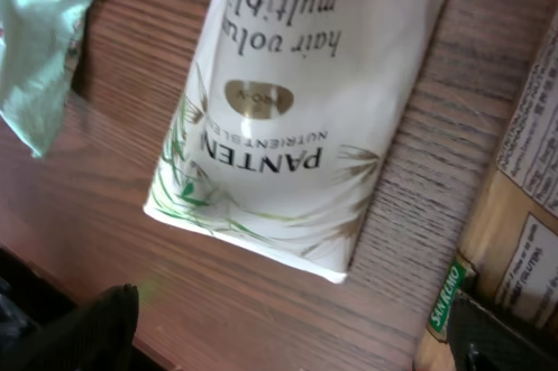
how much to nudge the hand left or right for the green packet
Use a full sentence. Measured sideways from the fingers, the position of the green packet is 89 mm left.
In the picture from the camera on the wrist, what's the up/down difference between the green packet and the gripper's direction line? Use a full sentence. In the end effector's frame, the green packet's up/down displacement from the approach line is 65 mm up.
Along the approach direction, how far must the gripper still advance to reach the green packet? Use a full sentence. The green packet lies ahead of the gripper tips, along the gripper axis, by 50 mm.
